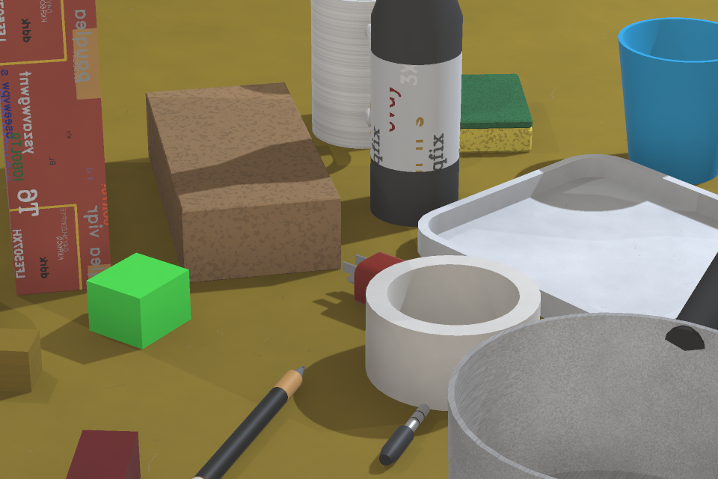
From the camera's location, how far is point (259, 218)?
1.247m

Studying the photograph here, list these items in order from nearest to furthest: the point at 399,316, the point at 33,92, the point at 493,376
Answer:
1. the point at 493,376
2. the point at 399,316
3. the point at 33,92

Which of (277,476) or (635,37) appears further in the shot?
(635,37)

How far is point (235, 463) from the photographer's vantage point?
1.065 metres

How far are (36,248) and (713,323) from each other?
43.7 cm

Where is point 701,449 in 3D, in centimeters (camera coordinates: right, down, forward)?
(17.7, 10.8, 102.7)

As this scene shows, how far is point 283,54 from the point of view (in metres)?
1.628

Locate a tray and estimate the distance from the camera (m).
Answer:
(588, 235), 1.313 m

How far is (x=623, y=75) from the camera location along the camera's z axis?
1.384 m

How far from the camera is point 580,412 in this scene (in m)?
1.037

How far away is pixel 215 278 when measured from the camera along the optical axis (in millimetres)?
1258

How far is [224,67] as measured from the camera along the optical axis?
1.600 metres

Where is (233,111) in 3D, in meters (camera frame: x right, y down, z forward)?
(-0.087, -0.088, 1.381)

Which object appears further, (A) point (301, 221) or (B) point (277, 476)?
(A) point (301, 221)

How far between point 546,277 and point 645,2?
0.556m

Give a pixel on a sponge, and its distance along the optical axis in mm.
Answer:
(494,114), 1443 mm

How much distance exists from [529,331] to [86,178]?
338 millimetres

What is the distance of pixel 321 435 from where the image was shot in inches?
42.96

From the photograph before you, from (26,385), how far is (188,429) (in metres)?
0.103
